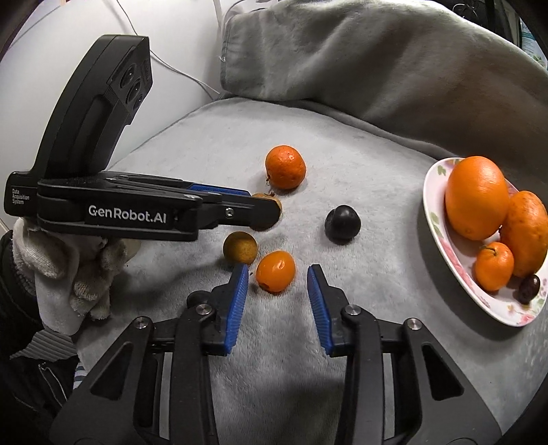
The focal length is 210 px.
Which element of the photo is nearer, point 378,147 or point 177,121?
point 378,147

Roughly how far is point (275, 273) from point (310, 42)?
0.301m

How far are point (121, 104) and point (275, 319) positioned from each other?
16.5cm

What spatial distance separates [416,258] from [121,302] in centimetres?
24.2

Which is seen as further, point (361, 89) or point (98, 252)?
point (361, 89)

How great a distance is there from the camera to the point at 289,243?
159 millimetres

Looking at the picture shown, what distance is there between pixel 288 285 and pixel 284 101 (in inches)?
12.62

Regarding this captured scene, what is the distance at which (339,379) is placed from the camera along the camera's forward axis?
0.089m

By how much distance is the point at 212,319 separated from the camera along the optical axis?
0.241 feet

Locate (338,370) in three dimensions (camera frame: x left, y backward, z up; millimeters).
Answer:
(-36, -93, -89)

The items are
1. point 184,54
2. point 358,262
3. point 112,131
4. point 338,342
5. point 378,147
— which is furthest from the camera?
point 184,54

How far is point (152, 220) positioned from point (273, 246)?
0.325 ft

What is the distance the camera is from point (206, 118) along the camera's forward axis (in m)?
0.350

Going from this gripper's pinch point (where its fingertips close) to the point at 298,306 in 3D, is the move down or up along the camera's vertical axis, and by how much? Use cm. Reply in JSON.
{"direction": "down", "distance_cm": 2.1}

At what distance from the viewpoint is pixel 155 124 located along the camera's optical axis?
349 mm

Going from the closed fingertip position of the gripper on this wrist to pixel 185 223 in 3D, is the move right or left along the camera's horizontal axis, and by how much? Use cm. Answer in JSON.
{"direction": "left", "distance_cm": 4.0}

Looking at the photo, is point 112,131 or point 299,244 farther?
point 299,244

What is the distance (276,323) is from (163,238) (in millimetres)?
84

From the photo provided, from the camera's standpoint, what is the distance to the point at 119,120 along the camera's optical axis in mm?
98

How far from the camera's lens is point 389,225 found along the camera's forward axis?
0.156m

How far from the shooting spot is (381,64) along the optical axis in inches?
7.48

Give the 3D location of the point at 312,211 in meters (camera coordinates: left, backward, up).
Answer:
(-0.032, -0.177, 0.004)

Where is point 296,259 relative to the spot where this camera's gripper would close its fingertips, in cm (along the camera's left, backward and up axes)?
(-1.4, -2.1, 0.5)

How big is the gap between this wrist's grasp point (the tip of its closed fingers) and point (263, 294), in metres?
0.018

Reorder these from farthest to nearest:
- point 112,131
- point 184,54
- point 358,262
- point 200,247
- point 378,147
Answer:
point 184,54 > point 378,147 > point 200,247 > point 358,262 > point 112,131

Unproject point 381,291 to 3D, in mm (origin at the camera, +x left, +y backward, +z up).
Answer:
(-71, -123, -50)

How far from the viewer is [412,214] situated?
15.8cm
